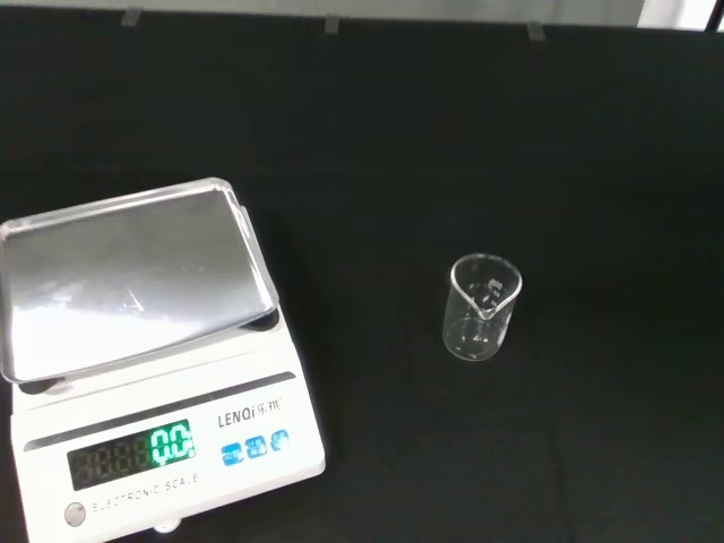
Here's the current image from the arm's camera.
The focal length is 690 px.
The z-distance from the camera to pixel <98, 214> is 21.7 in.
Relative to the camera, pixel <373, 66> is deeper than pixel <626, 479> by 13.7 in.
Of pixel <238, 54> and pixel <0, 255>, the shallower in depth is pixel <0, 255>.
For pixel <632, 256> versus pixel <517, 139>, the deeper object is pixel <517, 139>.
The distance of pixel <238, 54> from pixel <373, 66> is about 6.6 in.
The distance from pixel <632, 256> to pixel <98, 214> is 18.6 in.
